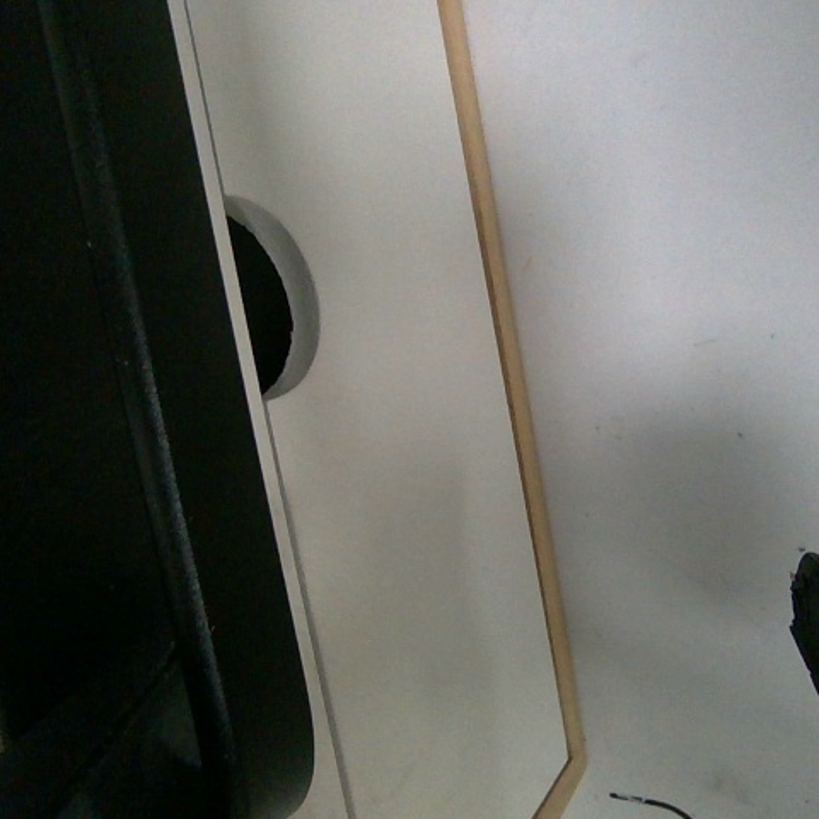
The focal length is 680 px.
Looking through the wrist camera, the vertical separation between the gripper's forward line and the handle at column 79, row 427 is 1.1 in up.
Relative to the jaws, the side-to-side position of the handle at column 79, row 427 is 2.0 in to the left.
